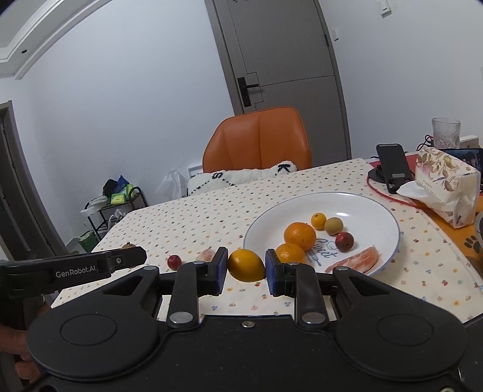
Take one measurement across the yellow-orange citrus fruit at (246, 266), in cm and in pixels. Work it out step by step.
Physical size: about 1.9 cm
Edges: (246, 249), (246, 282)
Apparent size = 282 - 249 = 33 px
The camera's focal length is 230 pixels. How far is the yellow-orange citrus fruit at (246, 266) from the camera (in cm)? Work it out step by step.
Distance = focal length * physical size / apparent size = 230 * 1.9 / 33 = 13.2 cm
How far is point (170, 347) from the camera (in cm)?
4.4
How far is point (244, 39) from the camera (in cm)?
140.2
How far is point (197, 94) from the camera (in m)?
1.60
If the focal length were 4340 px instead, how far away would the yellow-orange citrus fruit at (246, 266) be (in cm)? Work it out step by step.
Distance = focal length * physical size / apparent size = 4340 * 1.9 / 33 = 249.9 cm
